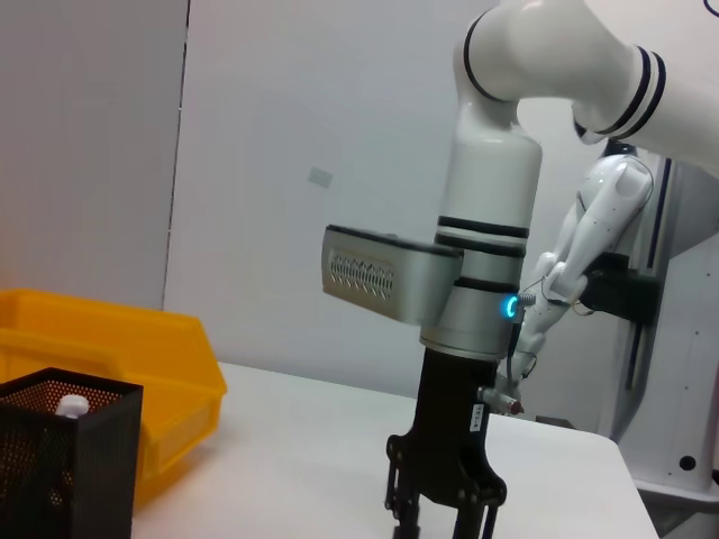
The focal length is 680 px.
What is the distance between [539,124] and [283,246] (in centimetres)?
177.8

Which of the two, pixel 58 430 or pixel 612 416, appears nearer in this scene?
pixel 58 430

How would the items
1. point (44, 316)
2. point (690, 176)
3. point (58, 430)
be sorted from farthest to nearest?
point (690, 176)
point (44, 316)
point (58, 430)

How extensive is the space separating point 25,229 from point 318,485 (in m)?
0.37

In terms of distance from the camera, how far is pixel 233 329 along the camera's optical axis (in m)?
0.95

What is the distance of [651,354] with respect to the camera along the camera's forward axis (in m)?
1.97

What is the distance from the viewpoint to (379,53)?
85.9 cm

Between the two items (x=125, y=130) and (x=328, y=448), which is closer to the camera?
(x=328, y=448)

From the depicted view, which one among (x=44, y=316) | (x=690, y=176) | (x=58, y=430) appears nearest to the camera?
(x=58, y=430)

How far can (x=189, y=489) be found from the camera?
558 millimetres

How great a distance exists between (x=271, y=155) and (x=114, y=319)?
0.35 metres

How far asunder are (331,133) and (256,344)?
30.6cm

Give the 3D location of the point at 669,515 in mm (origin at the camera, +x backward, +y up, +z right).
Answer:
(-1968, -695, 900)

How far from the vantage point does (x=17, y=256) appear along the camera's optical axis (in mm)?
657

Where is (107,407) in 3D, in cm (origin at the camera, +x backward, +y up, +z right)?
(-41.0, -8.0, -14.6)

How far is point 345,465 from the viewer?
64.4cm

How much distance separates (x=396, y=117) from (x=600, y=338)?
74.29 inches

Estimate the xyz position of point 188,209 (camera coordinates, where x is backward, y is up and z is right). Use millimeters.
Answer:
(-932, 86, -223)

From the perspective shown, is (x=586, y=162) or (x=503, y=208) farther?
(x=586, y=162)

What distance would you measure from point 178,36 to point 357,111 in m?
0.25

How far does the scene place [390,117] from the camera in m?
0.87

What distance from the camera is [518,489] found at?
2.100 ft

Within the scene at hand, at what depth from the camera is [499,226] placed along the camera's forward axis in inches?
17.18
